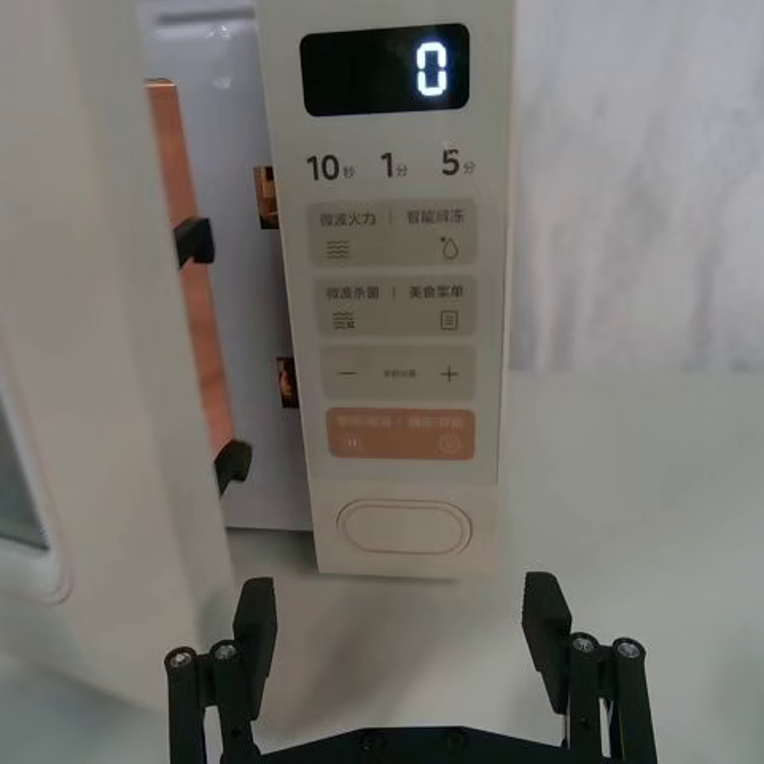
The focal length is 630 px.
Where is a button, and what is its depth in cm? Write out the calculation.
Position in the image: (403, 526)
Opposite edges: (336, 524), (471, 529)
Apparent span = √((471 − 336)² + (529 − 524)²) = 135 px
Actual span ≈ 5.8 cm
Depth = focal length × actual span / apparent span = 630 × 5.8 / 135 = 27.1 cm
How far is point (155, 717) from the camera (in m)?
0.238
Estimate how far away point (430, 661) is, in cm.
25.4
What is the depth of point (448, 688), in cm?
24.3
